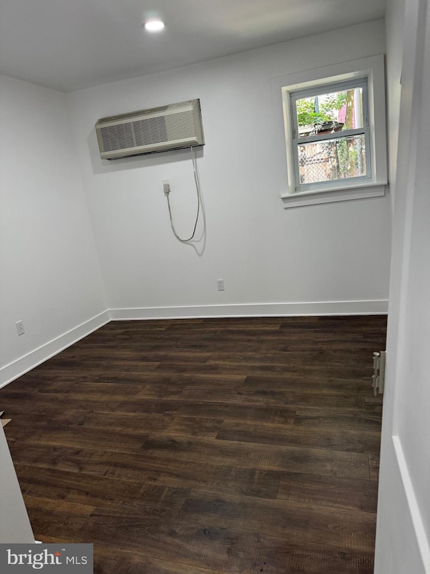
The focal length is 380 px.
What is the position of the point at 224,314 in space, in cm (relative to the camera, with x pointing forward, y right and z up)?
(401, 9, -29)

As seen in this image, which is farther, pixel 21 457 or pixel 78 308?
pixel 78 308

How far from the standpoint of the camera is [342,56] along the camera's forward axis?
10.1ft

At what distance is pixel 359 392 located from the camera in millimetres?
2344

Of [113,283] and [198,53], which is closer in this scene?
[198,53]

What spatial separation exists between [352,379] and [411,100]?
2163 millimetres

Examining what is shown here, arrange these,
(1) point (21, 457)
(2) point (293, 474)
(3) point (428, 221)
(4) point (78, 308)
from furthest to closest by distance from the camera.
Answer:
1. (4) point (78, 308)
2. (1) point (21, 457)
3. (2) point (293, 474)
4. (3) point (428, 221)

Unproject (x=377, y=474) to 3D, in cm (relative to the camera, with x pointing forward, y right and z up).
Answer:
(170, 72, -83)

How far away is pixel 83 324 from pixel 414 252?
3803 mm

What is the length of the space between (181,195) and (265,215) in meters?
0.87

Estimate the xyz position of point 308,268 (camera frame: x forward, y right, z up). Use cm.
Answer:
(362, 89, 17)

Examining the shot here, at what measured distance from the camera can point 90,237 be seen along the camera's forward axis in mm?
4164

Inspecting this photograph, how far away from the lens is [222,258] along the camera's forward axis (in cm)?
385

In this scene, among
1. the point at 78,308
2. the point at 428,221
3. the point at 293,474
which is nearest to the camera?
the point at 428,221

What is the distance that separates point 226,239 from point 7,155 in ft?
6.71

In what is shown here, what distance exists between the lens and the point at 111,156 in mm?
3773

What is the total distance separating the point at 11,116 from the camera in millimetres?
3250

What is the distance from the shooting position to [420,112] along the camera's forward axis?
592 millimetres

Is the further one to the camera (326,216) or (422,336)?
(326,216)

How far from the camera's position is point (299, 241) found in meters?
3.58

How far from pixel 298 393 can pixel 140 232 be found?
2.43 m

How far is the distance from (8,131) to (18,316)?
5.13 ft

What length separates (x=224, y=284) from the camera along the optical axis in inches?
154
